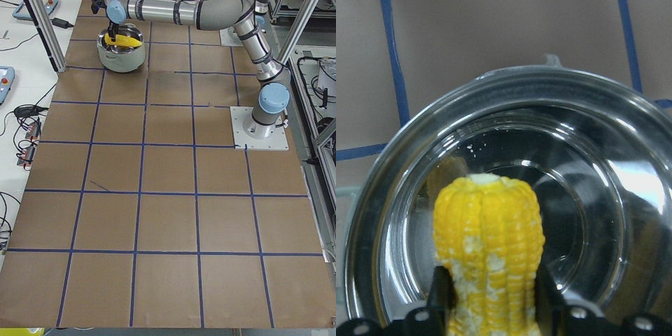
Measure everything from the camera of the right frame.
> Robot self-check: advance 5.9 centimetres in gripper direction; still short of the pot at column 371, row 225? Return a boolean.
False
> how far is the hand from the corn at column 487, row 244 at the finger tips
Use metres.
About 0.029 metres from the corn at column 487, row 244.
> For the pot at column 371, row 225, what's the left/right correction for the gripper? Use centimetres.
Something like 6.8 centimetres to the left.
